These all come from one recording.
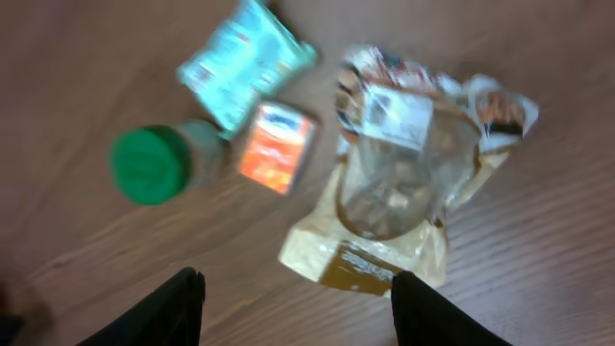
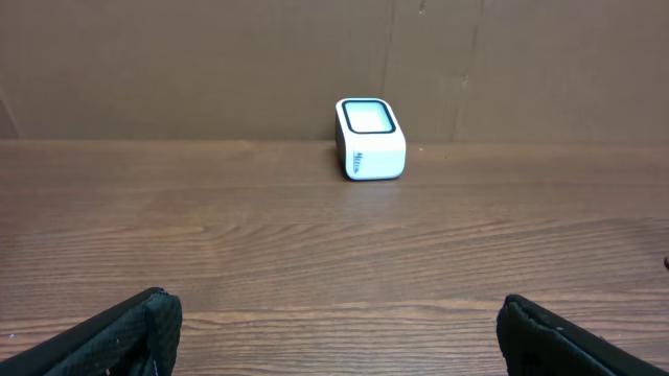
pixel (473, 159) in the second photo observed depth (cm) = 59.2
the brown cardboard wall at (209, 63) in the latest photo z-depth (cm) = 56.3
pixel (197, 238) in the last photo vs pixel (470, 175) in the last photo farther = pixel (470, 175) in the last photo
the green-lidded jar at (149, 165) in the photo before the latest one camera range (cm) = 25.4
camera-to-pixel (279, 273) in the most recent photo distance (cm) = 33.6
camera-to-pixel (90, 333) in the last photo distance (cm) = 6.7
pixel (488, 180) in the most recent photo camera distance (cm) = 52.9
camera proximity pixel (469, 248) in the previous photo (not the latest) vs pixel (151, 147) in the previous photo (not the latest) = pixel (151, 147) in the previous photo (not the latest)
